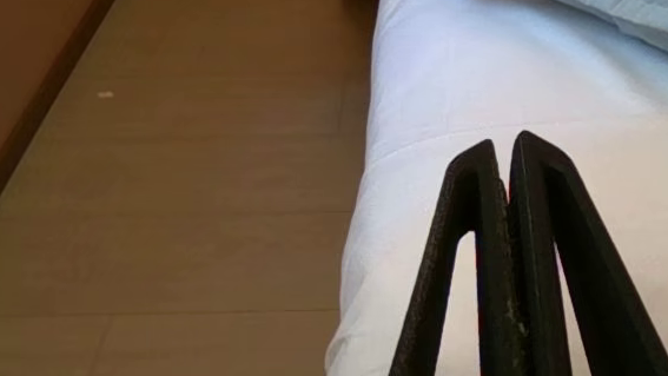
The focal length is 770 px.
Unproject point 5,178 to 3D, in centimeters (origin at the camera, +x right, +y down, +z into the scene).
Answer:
(-57.5, -1.7, 144.0)

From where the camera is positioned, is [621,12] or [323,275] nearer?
[621,12]

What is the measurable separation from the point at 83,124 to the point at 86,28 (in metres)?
0.323

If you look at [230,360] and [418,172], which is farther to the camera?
[230,360]

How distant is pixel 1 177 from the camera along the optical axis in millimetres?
1433

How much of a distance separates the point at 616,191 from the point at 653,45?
12.6cm

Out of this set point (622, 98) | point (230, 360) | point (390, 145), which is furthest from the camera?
point (230, 360)

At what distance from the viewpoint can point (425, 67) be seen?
0.528 metres

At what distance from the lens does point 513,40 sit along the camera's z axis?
51.8 centimetres

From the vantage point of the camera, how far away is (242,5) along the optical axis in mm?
1823

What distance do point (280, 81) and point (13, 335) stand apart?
26.94 inches

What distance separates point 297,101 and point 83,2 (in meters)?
0.609

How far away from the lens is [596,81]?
1.527 ft

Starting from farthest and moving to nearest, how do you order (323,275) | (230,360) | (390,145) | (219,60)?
(219,60), (323,275), (230,360), (390,145)

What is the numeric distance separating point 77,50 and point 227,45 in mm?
319

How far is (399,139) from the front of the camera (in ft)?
1.599

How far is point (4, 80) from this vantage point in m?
1.474

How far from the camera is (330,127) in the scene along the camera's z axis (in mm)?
1448

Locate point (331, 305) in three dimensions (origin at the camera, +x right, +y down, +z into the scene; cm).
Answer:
(0.1, 17.6, 115.1)

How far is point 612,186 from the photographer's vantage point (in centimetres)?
40.6

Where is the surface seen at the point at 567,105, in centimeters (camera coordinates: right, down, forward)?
(14.5, -5.1, 45.8)

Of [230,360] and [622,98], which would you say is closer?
[622,98]

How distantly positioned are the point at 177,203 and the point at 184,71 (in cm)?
39.6
